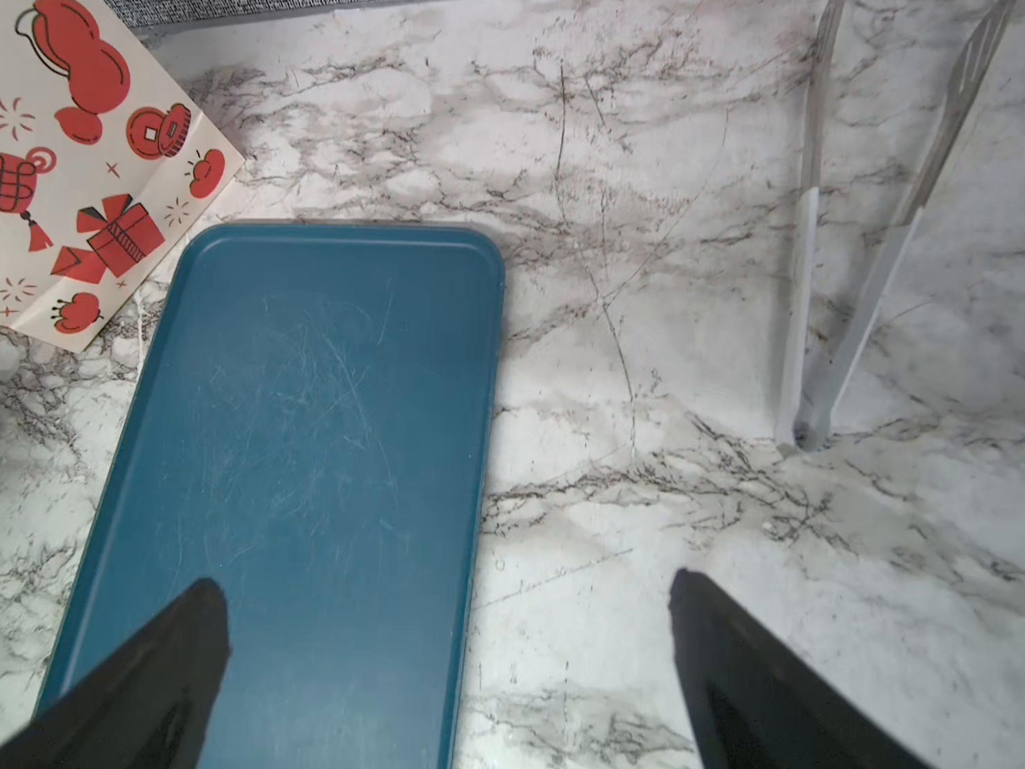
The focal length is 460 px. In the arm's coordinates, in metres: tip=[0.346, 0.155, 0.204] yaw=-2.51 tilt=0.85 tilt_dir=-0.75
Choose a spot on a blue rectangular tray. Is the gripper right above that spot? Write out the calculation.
Blue rectangular tray: pixel (305, 411)
Spot straight below the gripper: (517, 564)
Error right in the picture ≈ -0.143 m
Error up in the picture ≈ 0.089 m
Picture right, in the arm's axes = (cos(yaw), sin(yaw)) = (cos(-2.51), sin(-2.51)) = (-0.807, -0.590)
Picture up, in the arm's axes = (-sin(yaw), cos(yaw)) = (0.590, -0.807)
Move = error right × picture right + error up × picture up = -0.143 × (-0.807, -0.590) + 0.089 × (0.590, -0.807) = (0.168, 0.013) m
Goal = tip + move = (0.346, 0.155) + (0.168, 0.013) = (0.514, 0.168) m
Distance to move = √(0.168² + 0.013²) = 0.169 m
Lined up (within 0.02 m)? 0.169 ≥ 0.02, so no
